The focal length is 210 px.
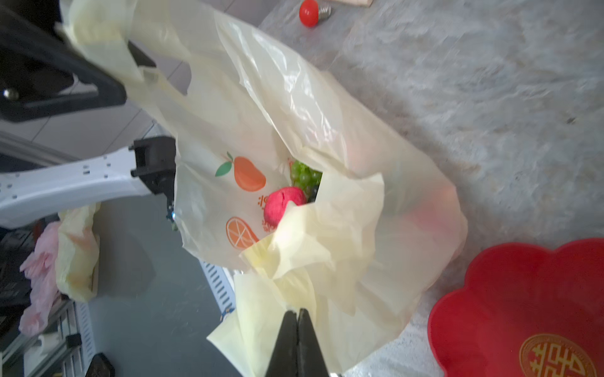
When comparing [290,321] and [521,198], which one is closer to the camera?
[290,321]

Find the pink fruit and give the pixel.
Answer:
(282, 205)

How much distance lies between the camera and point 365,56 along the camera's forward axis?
0.416 meters

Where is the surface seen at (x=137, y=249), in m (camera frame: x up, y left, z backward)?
(-0.113, 0.374, -0.510)

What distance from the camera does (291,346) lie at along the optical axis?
71 millimetres

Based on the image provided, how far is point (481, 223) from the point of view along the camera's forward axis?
28.6cm

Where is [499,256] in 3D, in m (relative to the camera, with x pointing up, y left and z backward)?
(-0.061, -0.234, -0.239)

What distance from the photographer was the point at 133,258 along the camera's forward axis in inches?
20.00

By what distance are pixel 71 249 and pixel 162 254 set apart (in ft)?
0.685

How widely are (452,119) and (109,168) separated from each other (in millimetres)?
536

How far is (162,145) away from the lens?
35.5 cm

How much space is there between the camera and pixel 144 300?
0.464m

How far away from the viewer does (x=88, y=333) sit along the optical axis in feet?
1.668

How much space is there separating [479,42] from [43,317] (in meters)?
1.061

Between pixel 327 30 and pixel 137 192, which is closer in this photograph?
pixel 137 192

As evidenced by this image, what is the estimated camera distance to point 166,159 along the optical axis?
1.130 feet

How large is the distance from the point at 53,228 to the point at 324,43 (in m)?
0.835

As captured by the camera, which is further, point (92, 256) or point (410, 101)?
point (92, 256)
